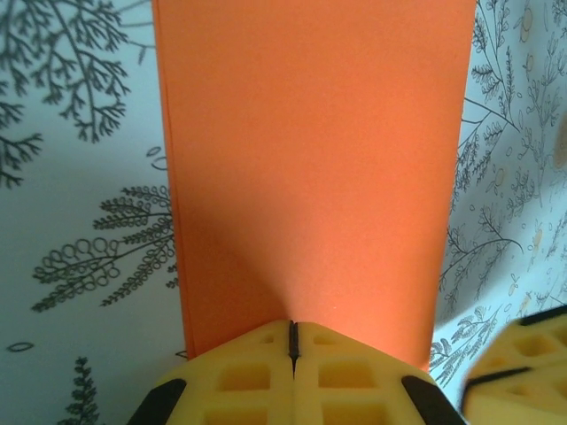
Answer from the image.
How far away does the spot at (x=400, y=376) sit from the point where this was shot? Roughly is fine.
0.06 meters

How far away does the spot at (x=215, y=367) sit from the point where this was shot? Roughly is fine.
0.07 meters

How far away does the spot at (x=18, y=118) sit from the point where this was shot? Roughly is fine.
0.05 meters

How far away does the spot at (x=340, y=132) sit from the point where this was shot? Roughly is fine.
0.09 meters

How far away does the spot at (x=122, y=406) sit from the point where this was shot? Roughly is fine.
0.07 meters

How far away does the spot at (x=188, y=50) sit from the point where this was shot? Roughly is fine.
0.06 meters

